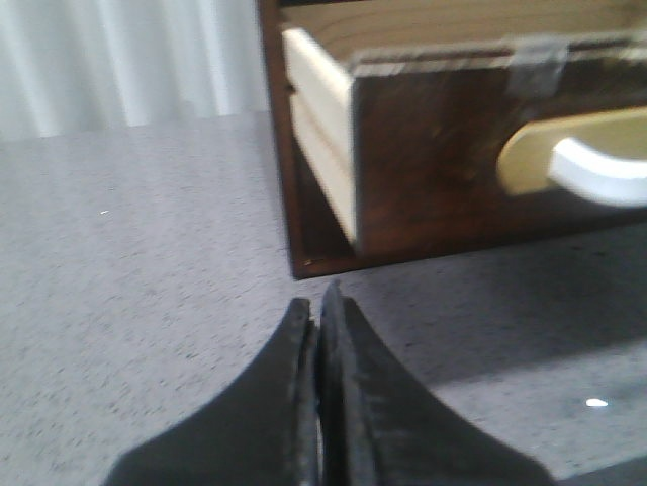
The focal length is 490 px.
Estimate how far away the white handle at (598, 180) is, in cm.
16.3
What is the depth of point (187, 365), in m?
0.300
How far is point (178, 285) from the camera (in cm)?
37.3
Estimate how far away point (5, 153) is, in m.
0.652
